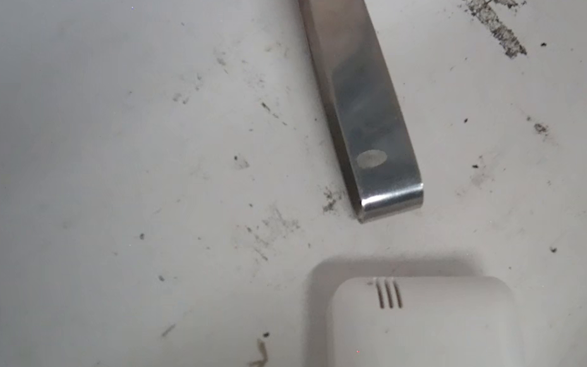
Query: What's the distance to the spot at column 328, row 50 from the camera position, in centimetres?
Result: 13.5 cm
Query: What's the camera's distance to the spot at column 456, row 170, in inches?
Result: 5.5 in
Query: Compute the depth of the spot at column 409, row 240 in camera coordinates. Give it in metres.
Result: 0.128 m
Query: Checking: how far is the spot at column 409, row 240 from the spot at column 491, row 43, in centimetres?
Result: 8.7 cm
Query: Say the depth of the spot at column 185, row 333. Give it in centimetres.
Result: 11.4 cm
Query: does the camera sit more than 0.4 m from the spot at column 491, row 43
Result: no
